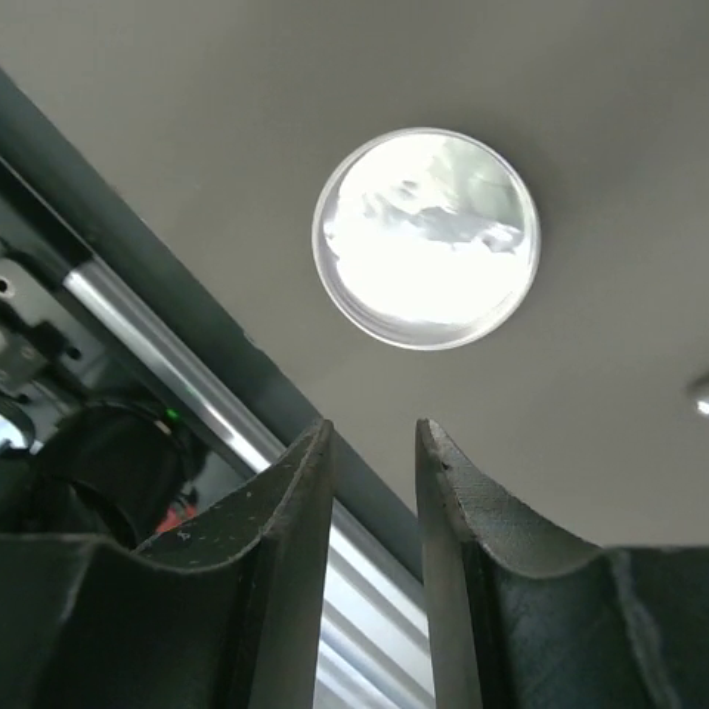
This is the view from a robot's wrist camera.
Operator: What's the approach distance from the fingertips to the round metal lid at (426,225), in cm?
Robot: 10.7
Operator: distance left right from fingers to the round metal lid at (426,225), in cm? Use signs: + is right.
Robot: +1.9
